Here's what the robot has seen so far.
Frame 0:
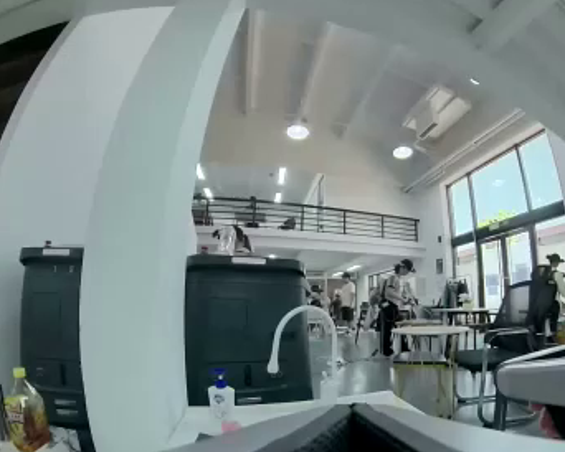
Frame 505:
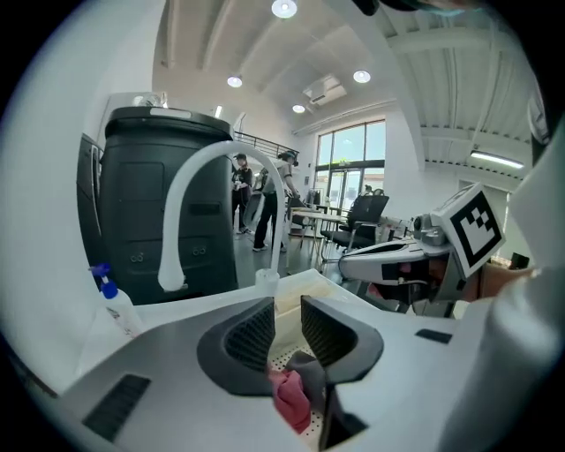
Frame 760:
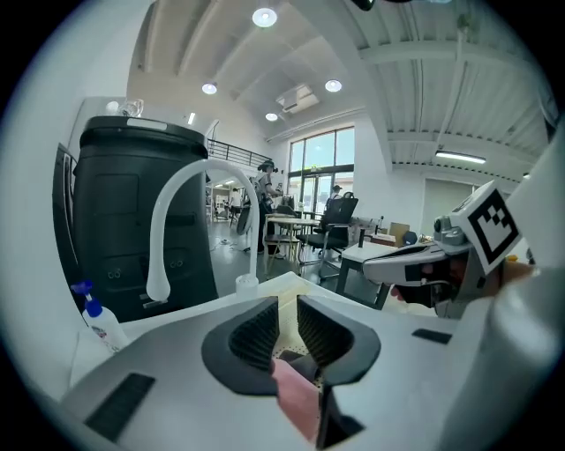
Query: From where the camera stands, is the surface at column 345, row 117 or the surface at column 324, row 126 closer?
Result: The surface at column 345, row 117 is nearer.
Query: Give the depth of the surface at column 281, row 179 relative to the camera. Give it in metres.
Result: The surface at column 281, row 179 sits about 6.0 metres away.
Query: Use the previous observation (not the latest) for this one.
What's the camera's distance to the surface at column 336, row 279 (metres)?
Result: Its depth is about 1.3 metres.
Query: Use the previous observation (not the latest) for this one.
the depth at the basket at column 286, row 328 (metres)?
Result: The depth is 0.3 metres.
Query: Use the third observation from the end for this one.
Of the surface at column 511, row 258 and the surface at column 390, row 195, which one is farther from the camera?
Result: The surface at column 390, row 195.
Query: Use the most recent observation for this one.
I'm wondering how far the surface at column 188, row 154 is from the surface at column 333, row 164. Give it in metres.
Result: 5.2 metres or so.
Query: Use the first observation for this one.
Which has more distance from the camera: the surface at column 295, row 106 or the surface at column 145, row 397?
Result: The surface at column 295, row 106, it's more distant.
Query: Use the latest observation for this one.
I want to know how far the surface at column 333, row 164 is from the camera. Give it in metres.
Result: Its depth is about 4.5 metres.
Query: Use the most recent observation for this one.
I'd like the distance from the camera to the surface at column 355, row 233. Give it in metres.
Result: The camera is 3.8 metres from the surface at column 355, row 233.
